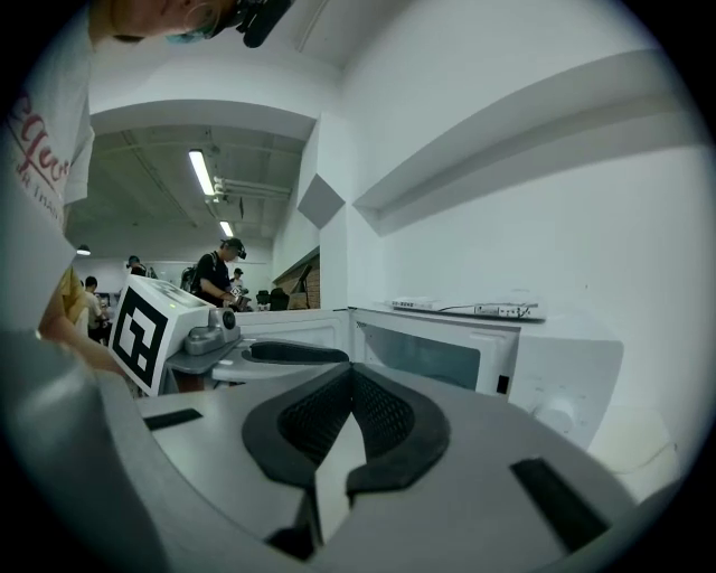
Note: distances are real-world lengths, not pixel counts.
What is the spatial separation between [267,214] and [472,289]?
4.87m

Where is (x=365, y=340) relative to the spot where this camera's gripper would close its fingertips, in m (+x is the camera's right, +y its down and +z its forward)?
(0.026, 0.096, 0.316)

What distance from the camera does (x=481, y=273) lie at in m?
0.45

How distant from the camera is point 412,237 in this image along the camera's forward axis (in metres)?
0.69

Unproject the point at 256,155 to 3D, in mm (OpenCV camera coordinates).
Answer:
(-1675, -2124, 2153)

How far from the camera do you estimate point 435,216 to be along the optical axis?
1.904 feet

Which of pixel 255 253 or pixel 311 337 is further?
pixel 255 253

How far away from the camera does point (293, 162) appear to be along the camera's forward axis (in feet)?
7.84

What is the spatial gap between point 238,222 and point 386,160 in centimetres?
511.7

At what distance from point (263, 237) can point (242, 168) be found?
3.10m

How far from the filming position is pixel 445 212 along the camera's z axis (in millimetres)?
543

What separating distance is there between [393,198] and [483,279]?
543 millimetres

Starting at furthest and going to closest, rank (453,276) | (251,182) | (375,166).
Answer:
(251,182)
(375,166)
(453,276)

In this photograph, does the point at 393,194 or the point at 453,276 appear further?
the point at 393,194

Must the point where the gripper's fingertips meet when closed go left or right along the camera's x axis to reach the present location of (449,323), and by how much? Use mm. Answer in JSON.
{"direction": "right", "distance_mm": 126}

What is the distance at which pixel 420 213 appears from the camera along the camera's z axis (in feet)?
2.10

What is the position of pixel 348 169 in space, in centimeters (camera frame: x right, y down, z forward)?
(-5.0, -60.5, 80.1)

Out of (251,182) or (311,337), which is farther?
(251,182)

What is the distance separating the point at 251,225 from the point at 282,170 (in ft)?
9.18

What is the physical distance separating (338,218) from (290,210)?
2231mm

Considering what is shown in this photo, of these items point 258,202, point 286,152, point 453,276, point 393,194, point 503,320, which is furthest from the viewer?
point 258,202

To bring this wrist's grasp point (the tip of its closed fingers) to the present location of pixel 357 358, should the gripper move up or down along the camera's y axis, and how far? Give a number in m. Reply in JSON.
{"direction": "down", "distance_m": 0.136}

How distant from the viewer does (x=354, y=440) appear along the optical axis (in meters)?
0.27

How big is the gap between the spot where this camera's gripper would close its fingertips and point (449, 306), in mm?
175

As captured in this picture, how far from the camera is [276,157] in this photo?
2.20 metres

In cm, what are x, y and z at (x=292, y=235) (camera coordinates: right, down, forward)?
(-96.2, -70.0, 234.7)

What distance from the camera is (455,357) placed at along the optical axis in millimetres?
435
